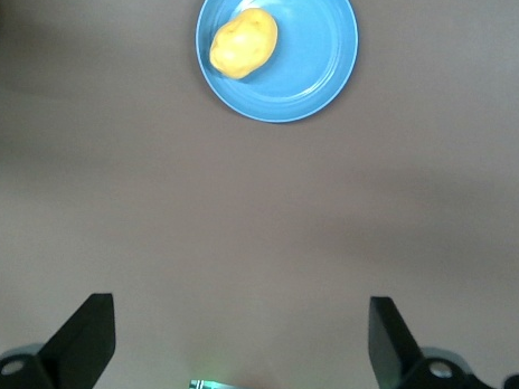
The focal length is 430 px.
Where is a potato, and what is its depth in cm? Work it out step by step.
Position in the image: (244, 43)
Opposite edges: (217, 70), (271, 16)
Size in pixels = sqrt((271 - 217)^2 + (70 - 16)^2) = 76 px
Actual size: about 9.0 cm
Distance = focal length * actual size / size in pixels = 430 * 9.0 / 76 = 50.9 cm
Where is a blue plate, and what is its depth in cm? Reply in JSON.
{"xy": [305, 74], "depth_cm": 55.3}
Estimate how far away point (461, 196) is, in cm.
59.2
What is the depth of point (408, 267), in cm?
61.9
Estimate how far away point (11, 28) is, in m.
0.558
